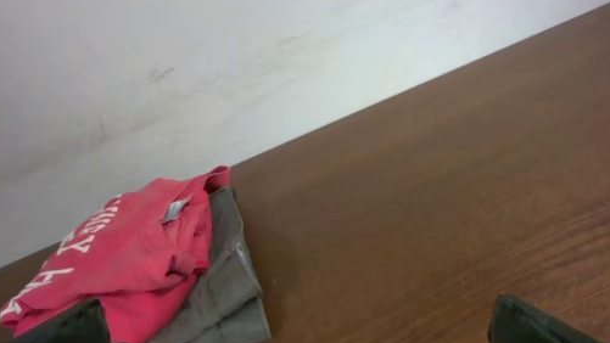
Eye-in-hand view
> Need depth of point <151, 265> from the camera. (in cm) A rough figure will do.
31 cm
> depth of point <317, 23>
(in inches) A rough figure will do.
23 in
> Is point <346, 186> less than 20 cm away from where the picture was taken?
no
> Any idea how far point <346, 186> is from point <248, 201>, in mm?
132 mm
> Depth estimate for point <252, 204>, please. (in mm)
503 mm
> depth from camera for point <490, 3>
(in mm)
626 mm
